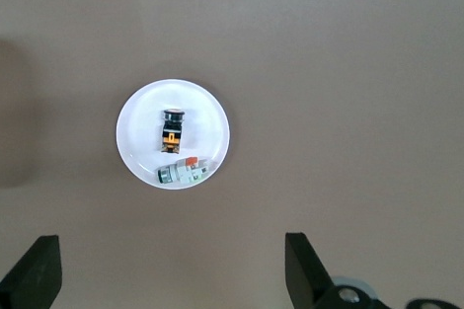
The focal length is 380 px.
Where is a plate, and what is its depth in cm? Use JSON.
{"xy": [205, 139], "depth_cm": 63.2}
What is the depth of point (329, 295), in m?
0.106
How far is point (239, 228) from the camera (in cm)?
66.4
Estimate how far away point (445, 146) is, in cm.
63.3
